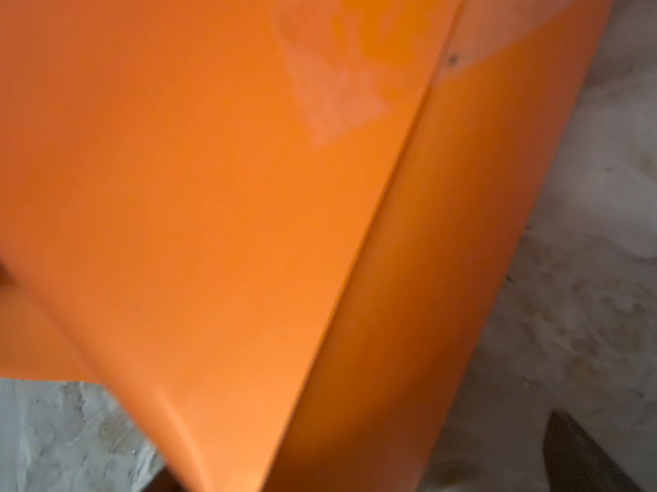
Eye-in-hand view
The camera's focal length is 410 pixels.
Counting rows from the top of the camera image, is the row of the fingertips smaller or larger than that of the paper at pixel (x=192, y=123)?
Larger.
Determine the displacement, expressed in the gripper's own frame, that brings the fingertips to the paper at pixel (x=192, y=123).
3.5 centimetres left; 6.7 centimetres up; 0.6 centimetres forward.
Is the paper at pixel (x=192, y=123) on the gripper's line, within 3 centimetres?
No.
